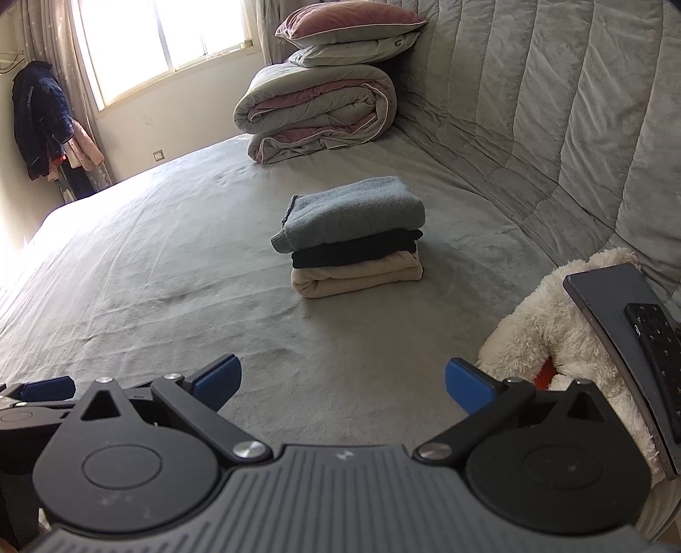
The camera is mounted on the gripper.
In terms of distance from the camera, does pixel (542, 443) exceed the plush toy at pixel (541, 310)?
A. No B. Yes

A

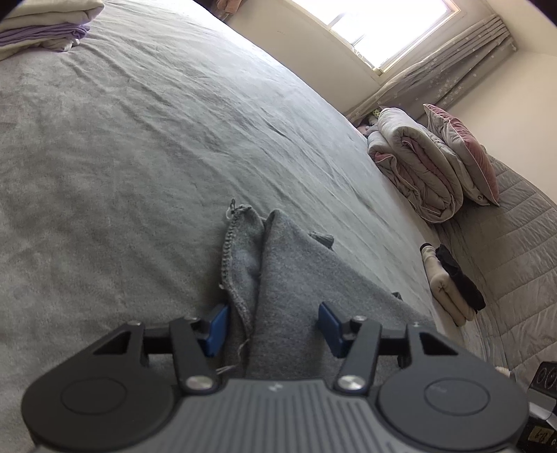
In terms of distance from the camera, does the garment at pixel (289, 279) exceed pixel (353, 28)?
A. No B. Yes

A

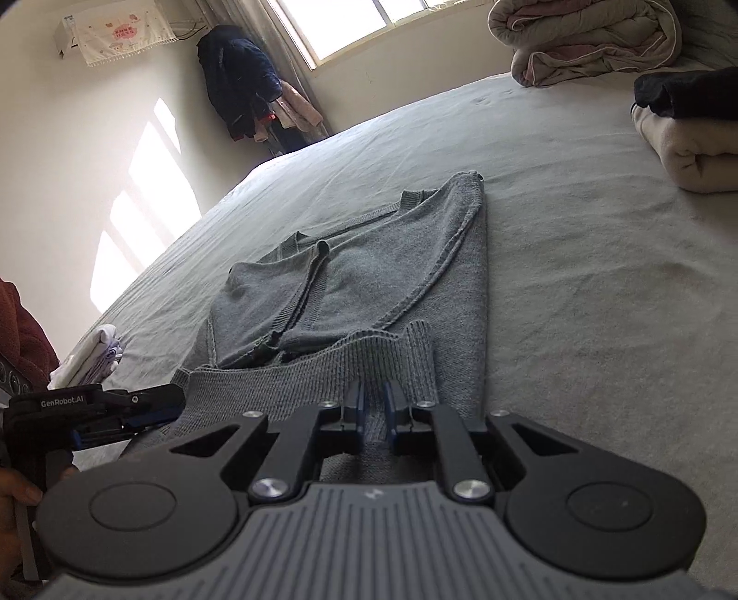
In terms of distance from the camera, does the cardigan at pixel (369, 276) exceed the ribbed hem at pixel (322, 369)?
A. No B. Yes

B

